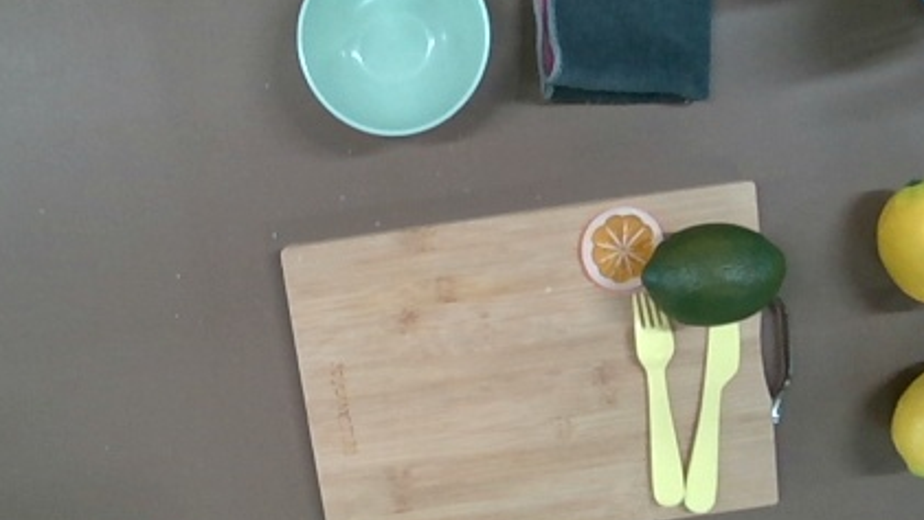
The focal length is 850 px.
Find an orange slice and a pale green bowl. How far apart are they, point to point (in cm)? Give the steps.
Orange slice: pixel (620, 235), depth ≈ 58.2 cm
Pale green bowl: pixel (396, 25), depth ≈ 56.4 cm
Difference across the image ≈ 20.7 cm
Depth difference = 58.2 - 56.4 = 1.8 cm
Distance = √(difference across the image² + depth difference²) = √(20.7² + 1.8²) = 20.8 cm
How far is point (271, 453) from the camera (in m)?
0.631
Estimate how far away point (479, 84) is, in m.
0.585
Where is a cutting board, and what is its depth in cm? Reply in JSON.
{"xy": [472, 382], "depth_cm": 60.4}
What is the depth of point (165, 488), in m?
0.638
